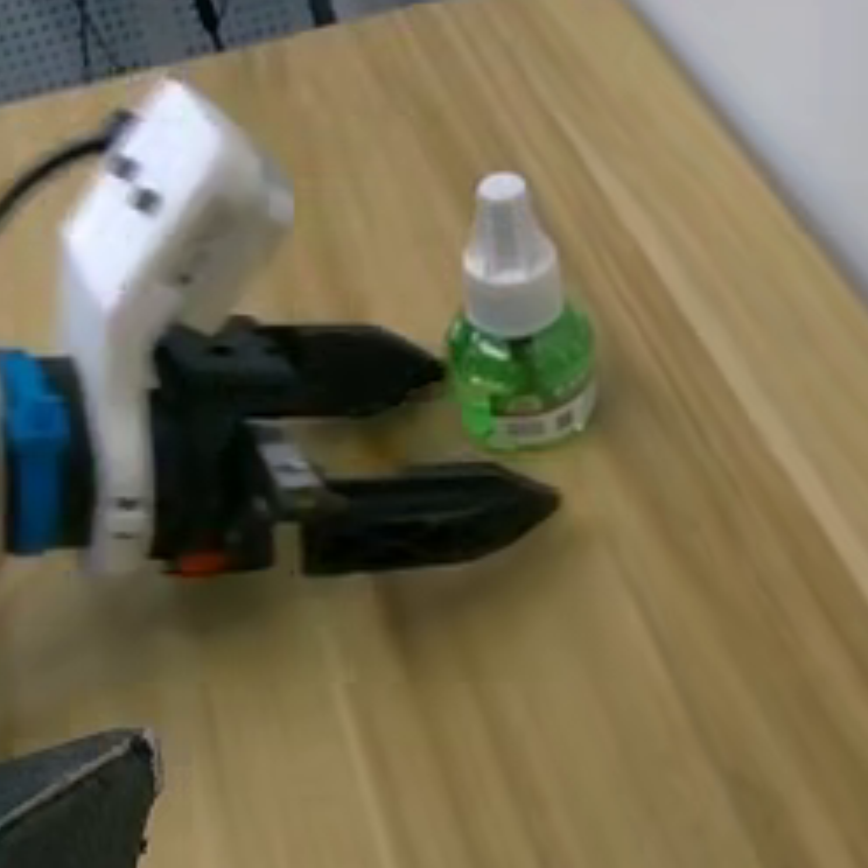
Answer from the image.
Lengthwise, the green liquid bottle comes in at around 7.6 centimeters.
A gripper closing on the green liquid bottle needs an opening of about 3.5 centimeters.
